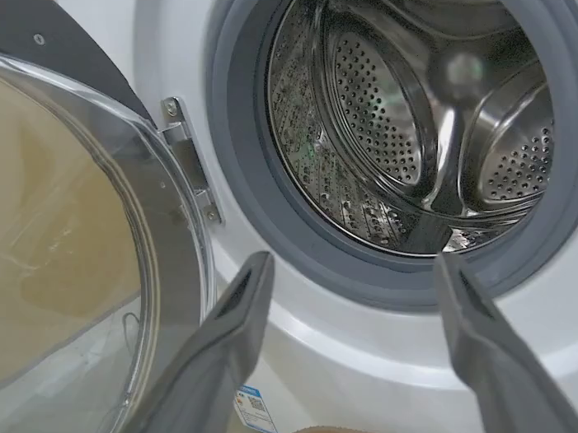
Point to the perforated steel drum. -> (415,114)
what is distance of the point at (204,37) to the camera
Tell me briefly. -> Somewhere near 377 millimeters.
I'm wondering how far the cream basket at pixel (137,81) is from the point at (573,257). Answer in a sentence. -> I can't spot any cream basket.
